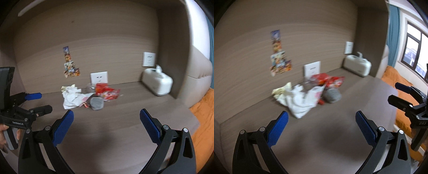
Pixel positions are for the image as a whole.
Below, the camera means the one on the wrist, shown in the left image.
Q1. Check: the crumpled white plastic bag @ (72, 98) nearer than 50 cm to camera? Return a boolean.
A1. true

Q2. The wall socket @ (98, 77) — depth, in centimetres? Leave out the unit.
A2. 42.3

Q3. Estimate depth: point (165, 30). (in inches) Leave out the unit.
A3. 10.6

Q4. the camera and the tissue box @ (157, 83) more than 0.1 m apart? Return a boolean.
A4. true

